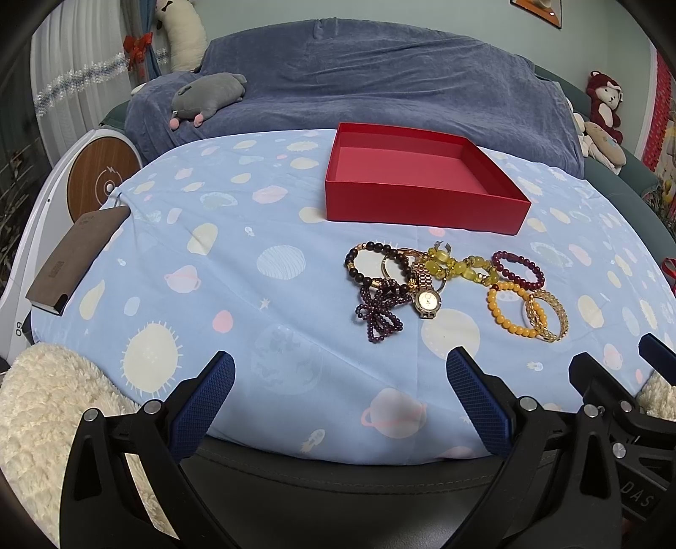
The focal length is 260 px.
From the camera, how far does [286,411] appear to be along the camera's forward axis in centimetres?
14.6

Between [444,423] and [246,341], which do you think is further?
[246,341]

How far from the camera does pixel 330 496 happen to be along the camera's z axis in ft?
0.351

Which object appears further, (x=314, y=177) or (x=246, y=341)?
(x=314, y=177)

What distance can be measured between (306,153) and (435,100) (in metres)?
1.002

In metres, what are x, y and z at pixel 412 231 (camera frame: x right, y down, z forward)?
(0.080, -0.047, 0.269)

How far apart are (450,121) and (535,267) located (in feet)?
2.902

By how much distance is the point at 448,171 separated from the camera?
15.04 inches

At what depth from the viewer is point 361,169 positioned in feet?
1.216

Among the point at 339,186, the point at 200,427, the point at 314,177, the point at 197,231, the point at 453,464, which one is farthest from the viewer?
the point at 314,177

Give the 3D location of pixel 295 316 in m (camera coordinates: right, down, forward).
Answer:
(-0.033, 0.033, 0.196)

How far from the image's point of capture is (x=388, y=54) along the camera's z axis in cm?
96.9

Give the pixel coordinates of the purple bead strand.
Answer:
[380, 308]

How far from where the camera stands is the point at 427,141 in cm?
41.0

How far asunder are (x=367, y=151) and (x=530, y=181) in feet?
1.136

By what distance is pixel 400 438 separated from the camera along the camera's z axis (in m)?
0.133

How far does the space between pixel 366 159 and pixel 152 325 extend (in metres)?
0.381

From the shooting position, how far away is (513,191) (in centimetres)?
27.0
